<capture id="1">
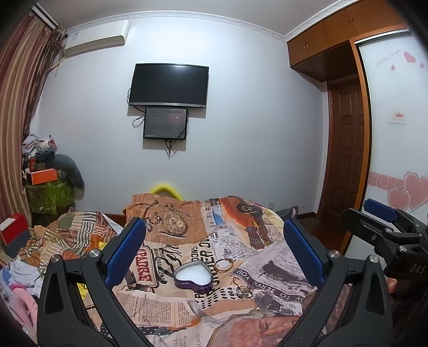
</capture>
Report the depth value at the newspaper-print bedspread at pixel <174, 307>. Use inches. ~10.4 in
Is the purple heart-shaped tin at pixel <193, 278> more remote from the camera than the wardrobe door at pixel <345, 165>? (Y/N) N
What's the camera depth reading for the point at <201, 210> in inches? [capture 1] ~37.1 in
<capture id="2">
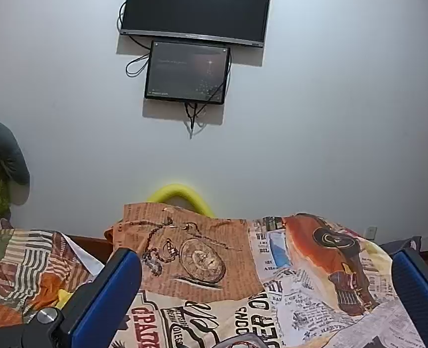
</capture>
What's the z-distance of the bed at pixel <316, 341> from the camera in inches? ~16.7 in
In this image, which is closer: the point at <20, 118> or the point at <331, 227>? The point at <331, 227>
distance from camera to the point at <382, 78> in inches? ~61.4 in
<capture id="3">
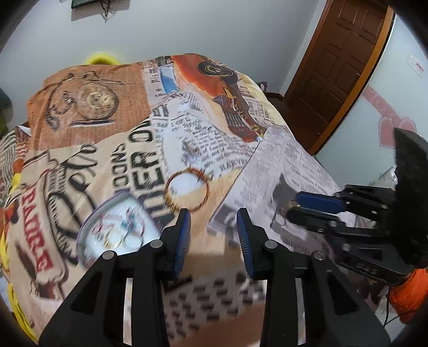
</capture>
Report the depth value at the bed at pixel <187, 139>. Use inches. ~10.2 in
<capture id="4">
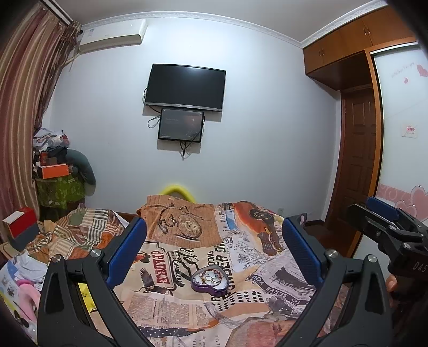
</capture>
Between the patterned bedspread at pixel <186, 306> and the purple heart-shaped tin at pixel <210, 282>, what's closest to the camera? The patterned bedspread
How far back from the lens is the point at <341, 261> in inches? ~2.2 in
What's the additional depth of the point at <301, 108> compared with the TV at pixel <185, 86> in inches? ~12.8 in
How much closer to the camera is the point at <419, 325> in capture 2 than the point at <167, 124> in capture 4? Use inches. 52.1 in
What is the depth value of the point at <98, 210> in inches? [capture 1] ~55.5 in
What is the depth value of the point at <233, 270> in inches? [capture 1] ~15.2 in
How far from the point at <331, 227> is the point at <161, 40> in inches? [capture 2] ~45.5 in
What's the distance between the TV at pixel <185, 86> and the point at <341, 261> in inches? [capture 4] ~62.8 in
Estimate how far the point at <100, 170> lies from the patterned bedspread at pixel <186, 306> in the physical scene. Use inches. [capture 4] ~63.7 in
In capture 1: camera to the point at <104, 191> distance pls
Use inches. ~55.2 in
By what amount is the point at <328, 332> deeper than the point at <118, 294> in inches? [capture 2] ~13.1 in
